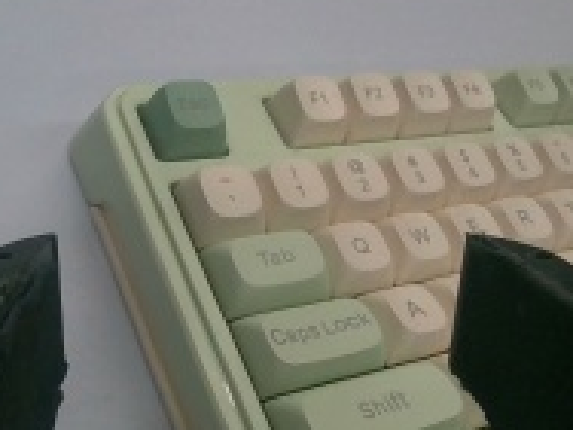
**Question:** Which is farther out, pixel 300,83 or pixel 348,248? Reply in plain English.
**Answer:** The farther one is pixel 300,83.

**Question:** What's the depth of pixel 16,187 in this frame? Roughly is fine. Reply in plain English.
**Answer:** The depth is 177 millimeters.

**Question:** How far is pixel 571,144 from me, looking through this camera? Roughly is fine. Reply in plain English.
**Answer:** Maybe 216 millimeters.

